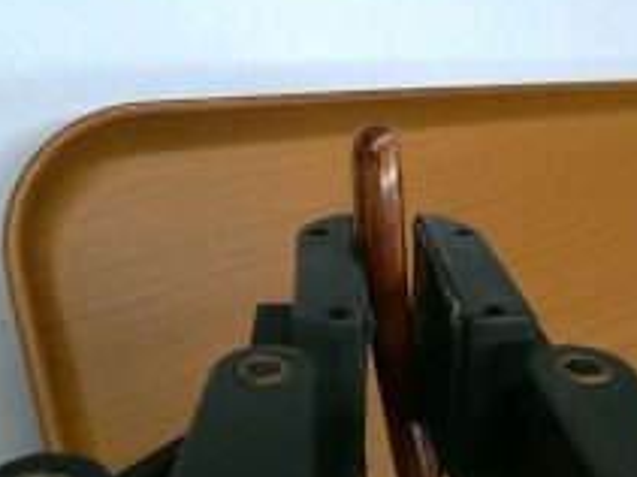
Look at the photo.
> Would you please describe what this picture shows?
A dark robotic gripper is positioned around a slim, glossy brown object with a rounded end, above a wood-patterned tray on a white surface.
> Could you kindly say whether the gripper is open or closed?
Partly open, around a slim object
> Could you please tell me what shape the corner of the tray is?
The corner of the tray is rounded.
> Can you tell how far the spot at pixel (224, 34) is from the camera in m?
0.185m
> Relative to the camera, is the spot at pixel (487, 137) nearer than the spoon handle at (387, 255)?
no
